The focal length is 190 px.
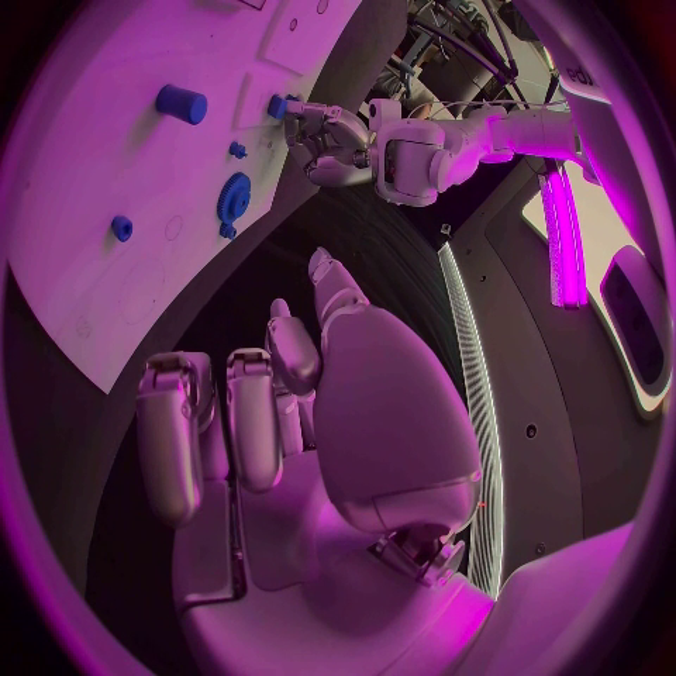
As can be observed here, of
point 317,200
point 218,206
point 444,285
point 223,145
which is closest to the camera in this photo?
point 223,145

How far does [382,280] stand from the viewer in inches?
47.37

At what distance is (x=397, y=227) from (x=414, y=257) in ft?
1.22

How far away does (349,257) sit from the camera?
3.613ft

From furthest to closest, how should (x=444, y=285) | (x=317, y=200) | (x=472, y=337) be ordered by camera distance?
(x=444, y=285), (x=472, y=337), (x=317, y=200)

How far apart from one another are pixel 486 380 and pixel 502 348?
0.27m

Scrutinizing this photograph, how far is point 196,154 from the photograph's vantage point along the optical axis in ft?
0.38

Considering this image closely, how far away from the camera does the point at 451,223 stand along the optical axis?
2384 mm

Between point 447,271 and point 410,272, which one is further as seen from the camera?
point 447,271

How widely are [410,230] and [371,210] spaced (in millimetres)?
875

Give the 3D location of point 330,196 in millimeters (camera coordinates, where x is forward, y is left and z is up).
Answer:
(1341, 20, 896)

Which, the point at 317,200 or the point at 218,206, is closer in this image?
the point at 218,206

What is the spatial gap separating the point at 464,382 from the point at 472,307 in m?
0.71

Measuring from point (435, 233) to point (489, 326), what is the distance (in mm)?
1679

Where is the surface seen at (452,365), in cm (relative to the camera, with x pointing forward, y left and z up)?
(135.2, -97.3, -17.8)

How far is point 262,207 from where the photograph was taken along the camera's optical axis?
0.33 meters

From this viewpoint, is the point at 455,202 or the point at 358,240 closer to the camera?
the point at 358,240

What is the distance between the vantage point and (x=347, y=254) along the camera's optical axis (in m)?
1.09

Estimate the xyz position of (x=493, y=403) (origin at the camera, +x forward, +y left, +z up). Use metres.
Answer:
(1.112, -1.233, -0.402)

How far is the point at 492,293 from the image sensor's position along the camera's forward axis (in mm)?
1487

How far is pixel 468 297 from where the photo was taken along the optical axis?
1770 mm

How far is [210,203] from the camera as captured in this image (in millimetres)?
180

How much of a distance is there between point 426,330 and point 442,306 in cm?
67.4
